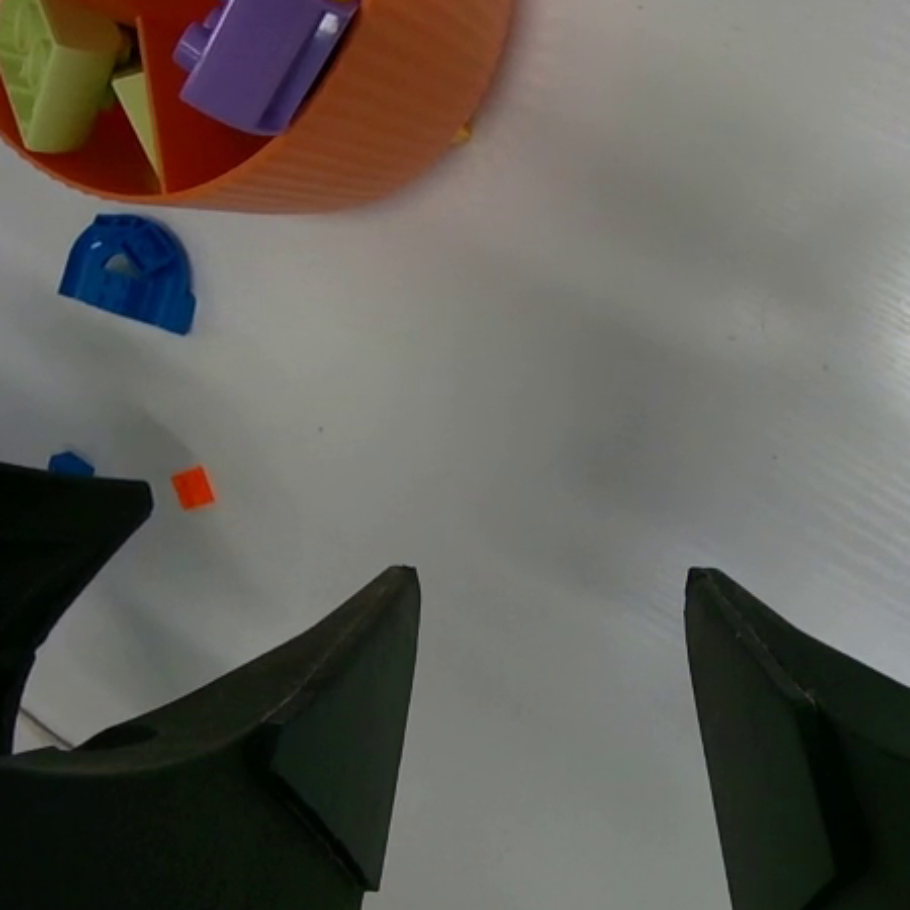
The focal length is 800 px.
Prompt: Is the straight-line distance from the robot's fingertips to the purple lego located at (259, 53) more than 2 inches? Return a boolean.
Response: True

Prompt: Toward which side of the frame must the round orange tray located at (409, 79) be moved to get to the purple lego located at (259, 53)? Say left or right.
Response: Left

